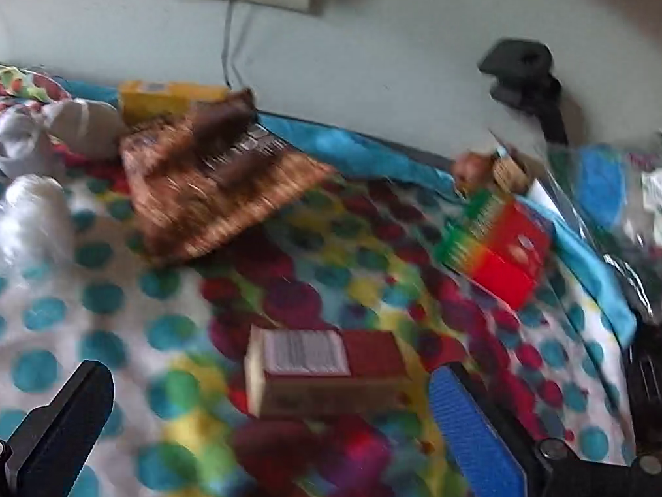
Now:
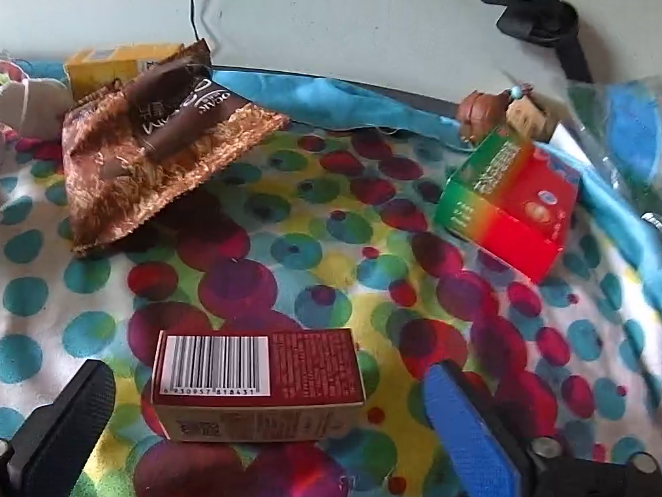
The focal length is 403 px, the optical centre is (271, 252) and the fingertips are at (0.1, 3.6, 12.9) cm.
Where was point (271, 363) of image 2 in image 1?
[346, 351]
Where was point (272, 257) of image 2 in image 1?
[316, 279]
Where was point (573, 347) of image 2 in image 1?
[544, 357]
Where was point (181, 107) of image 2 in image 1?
[239, 147]
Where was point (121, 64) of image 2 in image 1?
[174, 100]
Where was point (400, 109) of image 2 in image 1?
[405, 162]
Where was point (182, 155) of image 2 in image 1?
[244, 188]
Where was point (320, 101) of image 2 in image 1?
[339, 151]
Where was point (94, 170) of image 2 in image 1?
[168, 193]
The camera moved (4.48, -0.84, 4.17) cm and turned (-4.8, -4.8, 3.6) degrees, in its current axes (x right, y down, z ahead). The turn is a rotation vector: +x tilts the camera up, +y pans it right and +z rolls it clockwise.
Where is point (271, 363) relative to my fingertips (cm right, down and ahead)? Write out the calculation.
Match in image 1: (346, 351)
Lens distortion: small
With the camera's turn undone = (346, 351) rotated by (4.8, 4.8, -3.6) degrees = (385, 311)
Shift in x = 385 - 271 = 114 px
Pixels from centre = 385 - 271 = 114 px
Depth = (focal length * move right - pixels from centre * move ahead) / shift = (403 * 4.48 - 114 * 4.17) / 114 = (1805.44 - 475.38) / 114 = 1330.06 / 114 = 11.7 cm
Right of the camera = (x - centre x) * depth / focal length = (271 - 271) * 11.7 / 403 = 0.0 cm
Down from the camera = (y - centre y) * depth / focal length = (363 - 252) * 11.7 / 403 = 3.2 cm
From the fingertips = (right, down, depth) - fingertips = (0.0, 3.2, 11.7) - (0.1, 3.6, 12.9) = (-0.1, -0.4, -1.2) cm
If I closed now, would that point be between the fingertips? yes
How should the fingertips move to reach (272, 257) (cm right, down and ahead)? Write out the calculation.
Match in image 1: (316, 279)
Lens distortion: small
With the camera's turn undone = (316, 279) rotated by (4.8, 4.8, -3.6) degrees = (351, 241)
Shift in x = 351 - 272 = 79 px
Pixels from centre = 351 - 271 = 80 px
Depth = (focal length * move right - pixels from centre * move ahead) / shift = (403 * 4.48 - 80 * 4.17) / 79 = (1805.44 - 333.6) / 79 = 1471.84 / 79 = 18.6 cm
Right of the camera = (x - centre x) * depth / focal length = (272 - 271) * 18.6 / 403 = 0.0 cm
Down from the camera = (y - centre y) * depth / focal length = (257 - 252) * 18.6 / 403 = 0.2 cm
From the fingertips = (right, down, depth) - fingertips = (0.0, 0.2, 18.6) - (0.1, 3.6, 12.9) = (-0.1, -3.4, 5.7) cm
If I closed now, would that point be between the fingertips? no
